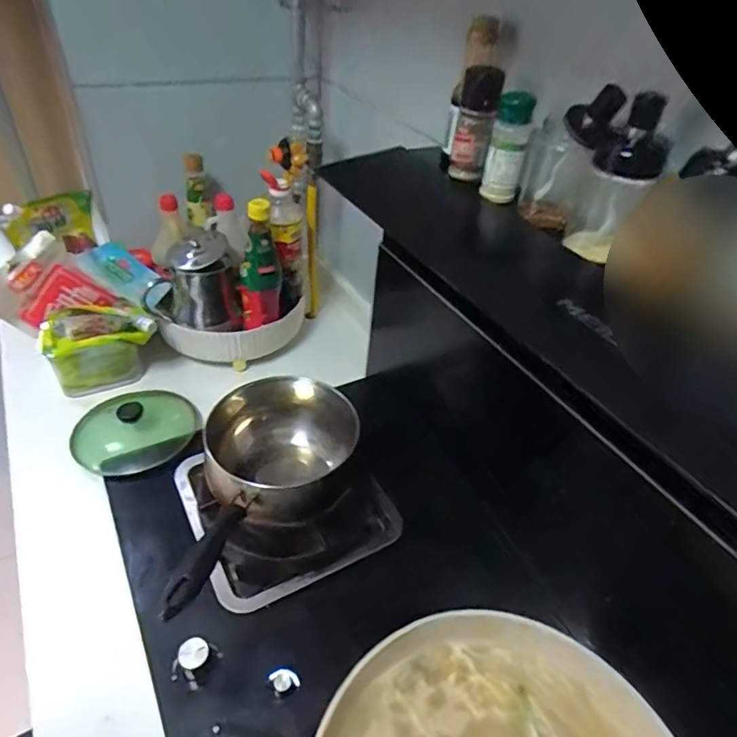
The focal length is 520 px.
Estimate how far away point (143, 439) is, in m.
0.760
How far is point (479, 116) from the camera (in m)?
0.578
